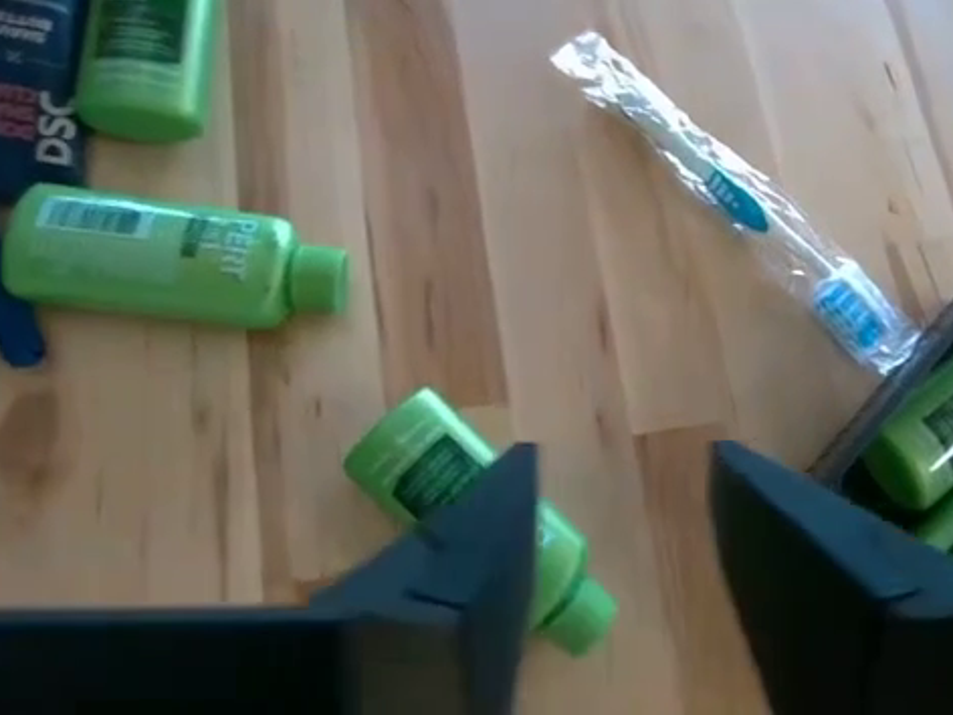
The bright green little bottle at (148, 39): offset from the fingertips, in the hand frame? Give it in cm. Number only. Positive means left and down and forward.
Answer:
[15.6, -7.7, 14.7]
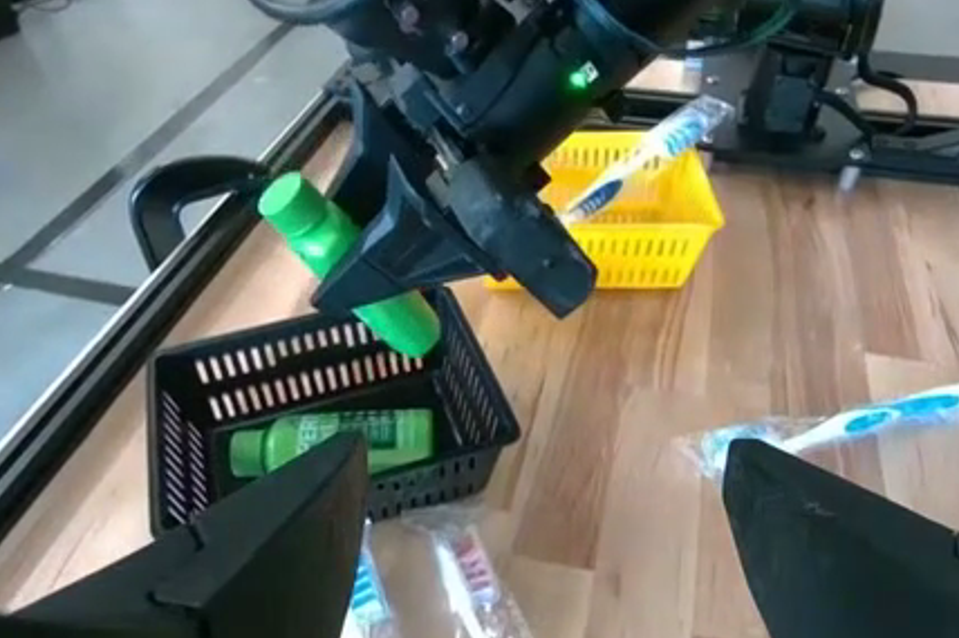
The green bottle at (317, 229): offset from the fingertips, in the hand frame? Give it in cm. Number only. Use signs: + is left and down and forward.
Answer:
[7.8, -0.4, 19.6]
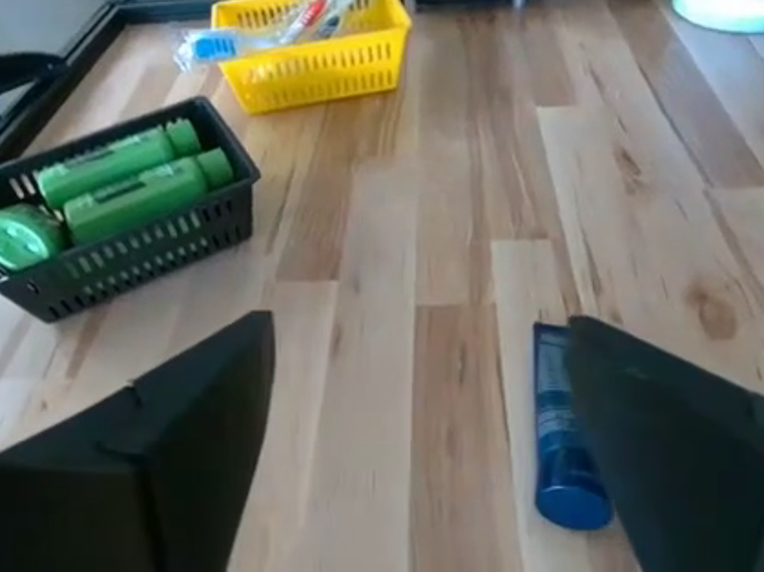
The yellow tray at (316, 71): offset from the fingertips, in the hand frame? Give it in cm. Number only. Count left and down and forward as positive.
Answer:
[5.3, -2.9, 37.7]
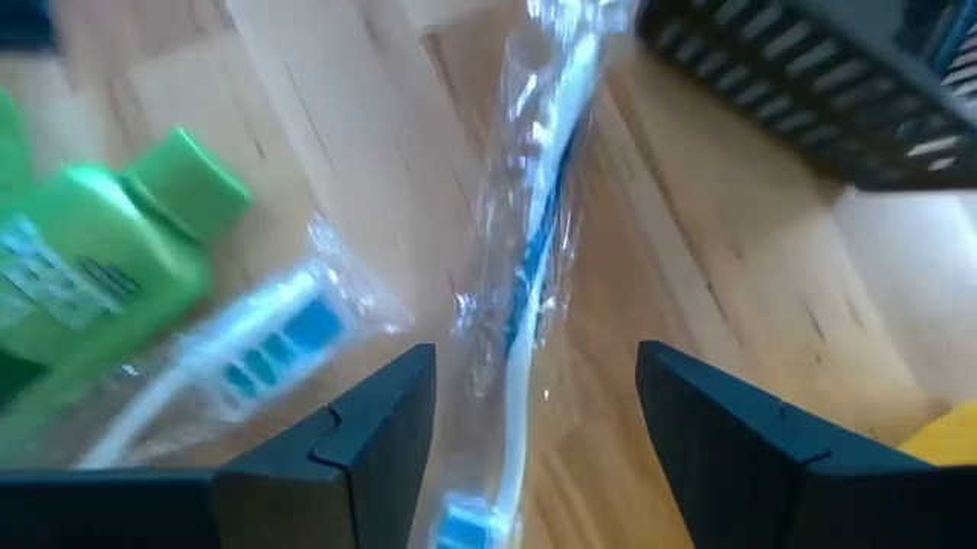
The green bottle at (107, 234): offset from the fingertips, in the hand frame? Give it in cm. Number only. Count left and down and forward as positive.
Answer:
[8.9, -2.9, -0.1]
